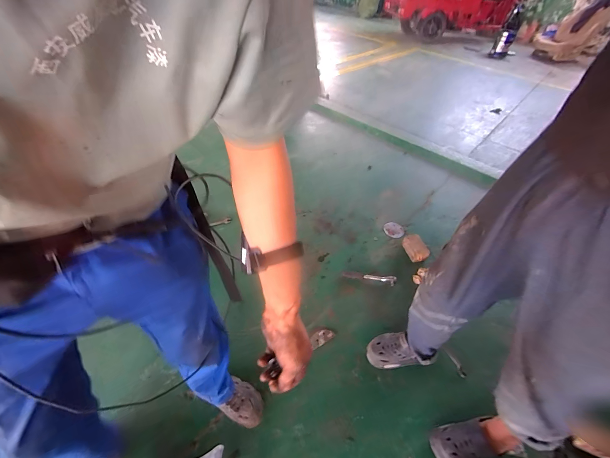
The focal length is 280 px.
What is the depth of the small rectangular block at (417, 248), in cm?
144.8
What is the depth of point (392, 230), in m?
1.56
